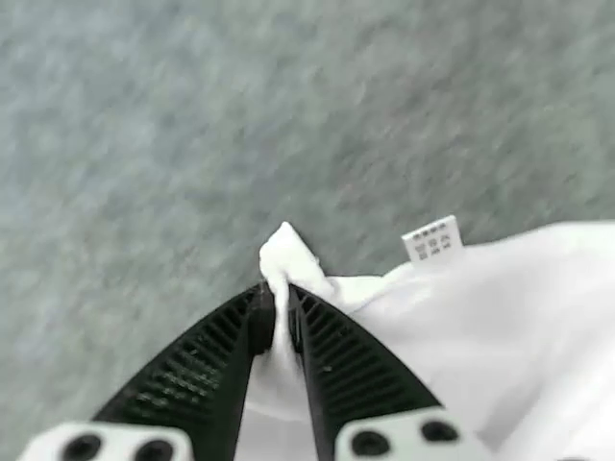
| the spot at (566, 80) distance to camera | 0.122m |
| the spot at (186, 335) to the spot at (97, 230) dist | 0.039m |
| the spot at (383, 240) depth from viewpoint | 0.125m |
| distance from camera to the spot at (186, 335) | 0.102m |
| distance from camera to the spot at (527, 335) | 0.130m |
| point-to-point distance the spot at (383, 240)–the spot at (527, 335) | 0.052m |
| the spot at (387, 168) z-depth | 0.121m |
